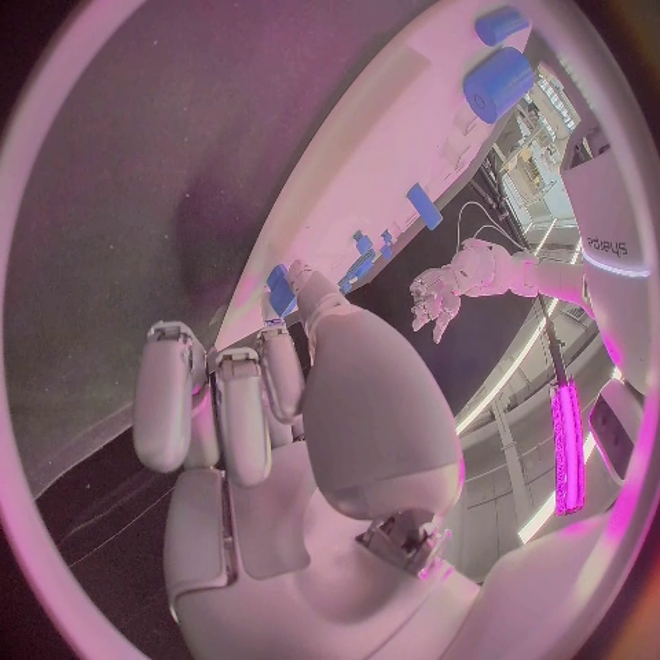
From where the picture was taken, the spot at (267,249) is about 10cm away.
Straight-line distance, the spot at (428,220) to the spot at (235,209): 16cm.
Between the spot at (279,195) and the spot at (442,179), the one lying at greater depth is the spot at (442,179).
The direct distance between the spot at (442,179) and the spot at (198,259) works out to 31cm.
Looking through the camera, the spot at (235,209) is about 7cm away.
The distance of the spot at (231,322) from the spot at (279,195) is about 10cm.
